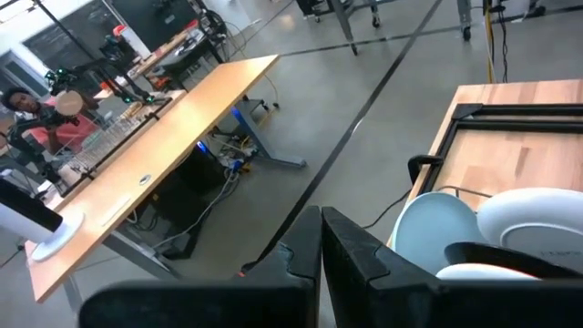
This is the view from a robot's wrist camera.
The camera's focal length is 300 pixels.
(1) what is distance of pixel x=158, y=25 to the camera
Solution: Around 239.0 cm.
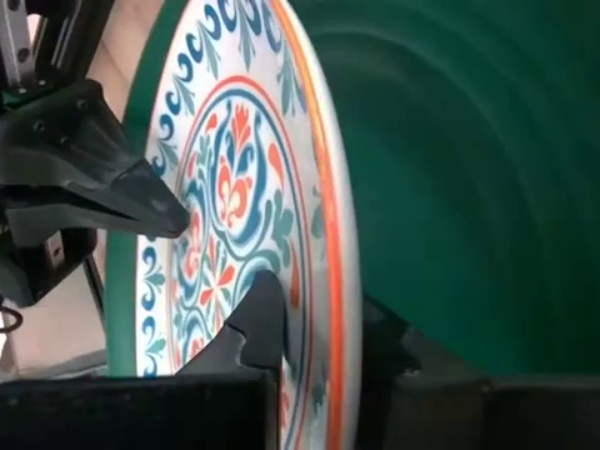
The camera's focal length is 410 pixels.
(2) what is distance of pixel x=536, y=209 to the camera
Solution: Around 10.5 cm.
